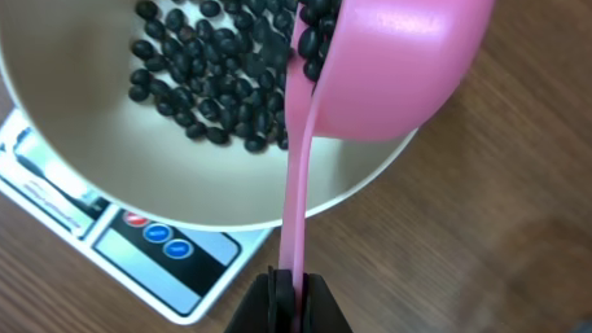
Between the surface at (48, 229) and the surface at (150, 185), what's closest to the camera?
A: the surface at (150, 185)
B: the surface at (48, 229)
A
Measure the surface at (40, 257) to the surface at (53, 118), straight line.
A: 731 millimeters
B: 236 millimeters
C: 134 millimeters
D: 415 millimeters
C
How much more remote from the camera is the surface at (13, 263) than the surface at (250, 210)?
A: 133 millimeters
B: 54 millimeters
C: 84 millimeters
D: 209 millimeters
C
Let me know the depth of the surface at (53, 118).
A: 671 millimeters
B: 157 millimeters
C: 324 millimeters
B
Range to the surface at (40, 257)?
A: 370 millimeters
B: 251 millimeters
B
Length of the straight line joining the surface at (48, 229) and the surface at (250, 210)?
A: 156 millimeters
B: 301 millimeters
A
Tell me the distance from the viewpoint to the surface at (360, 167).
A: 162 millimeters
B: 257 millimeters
A
